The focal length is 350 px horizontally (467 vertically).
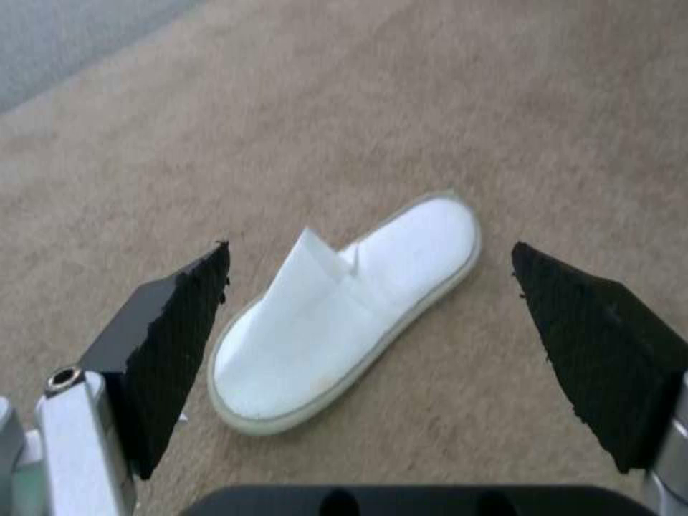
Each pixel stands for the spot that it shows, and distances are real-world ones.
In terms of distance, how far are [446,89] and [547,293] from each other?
437 mm

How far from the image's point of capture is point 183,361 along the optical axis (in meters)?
0.091

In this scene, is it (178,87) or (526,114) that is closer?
(526,114)

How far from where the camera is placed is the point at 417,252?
320 mm

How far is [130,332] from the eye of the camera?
7.9 centimetres

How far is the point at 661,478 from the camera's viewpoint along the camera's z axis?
73 millimetres

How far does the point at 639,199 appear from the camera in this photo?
1.132 ft

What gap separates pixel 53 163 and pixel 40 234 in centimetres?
13.2

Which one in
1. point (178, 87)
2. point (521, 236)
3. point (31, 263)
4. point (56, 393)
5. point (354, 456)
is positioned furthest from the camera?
point (178, 87)

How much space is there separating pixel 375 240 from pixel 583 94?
32.8cm

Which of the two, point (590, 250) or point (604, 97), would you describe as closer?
point (590, 250)

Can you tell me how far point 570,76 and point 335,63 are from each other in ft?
1.117

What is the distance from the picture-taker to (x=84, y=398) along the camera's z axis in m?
0.064

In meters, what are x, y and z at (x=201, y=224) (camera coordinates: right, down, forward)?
(-0.173, -0.029, 0.414)

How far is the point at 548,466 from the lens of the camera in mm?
239

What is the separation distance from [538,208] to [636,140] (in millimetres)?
144

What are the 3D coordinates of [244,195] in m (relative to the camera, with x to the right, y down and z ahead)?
(-0.125, -0.057, 0.431)

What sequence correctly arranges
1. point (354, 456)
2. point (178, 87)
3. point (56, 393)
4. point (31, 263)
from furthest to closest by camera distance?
point (178, 87) → point (31, 263) → point (354, 456) → point (56, 393)

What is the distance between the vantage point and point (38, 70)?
2.438ft

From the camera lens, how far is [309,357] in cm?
28.0

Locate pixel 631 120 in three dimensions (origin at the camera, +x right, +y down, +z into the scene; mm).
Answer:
(333, -120, 407)

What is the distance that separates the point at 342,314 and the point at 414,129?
0.243m

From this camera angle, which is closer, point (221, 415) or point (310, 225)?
point (221, 415)
